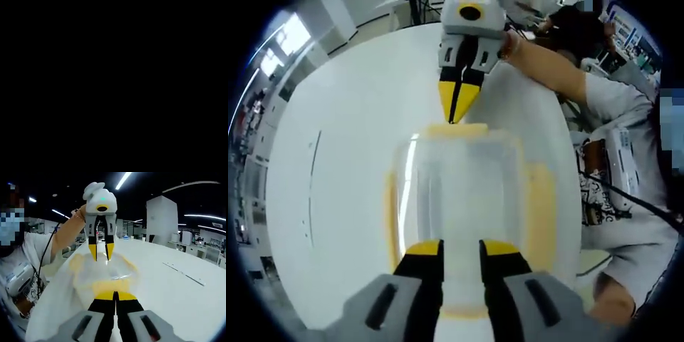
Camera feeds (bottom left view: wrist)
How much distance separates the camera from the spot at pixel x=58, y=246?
Roughly 30.6 cm from the viewpoint.
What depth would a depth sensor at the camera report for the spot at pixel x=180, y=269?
It's 31.3 cm away.
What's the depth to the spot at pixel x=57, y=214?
That's 414.2 cm.
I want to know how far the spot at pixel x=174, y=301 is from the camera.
That's 14.5 cm.
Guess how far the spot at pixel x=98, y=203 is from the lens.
I'd say 13.9 cm.
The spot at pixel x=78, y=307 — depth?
Looks like 15.4 cm.
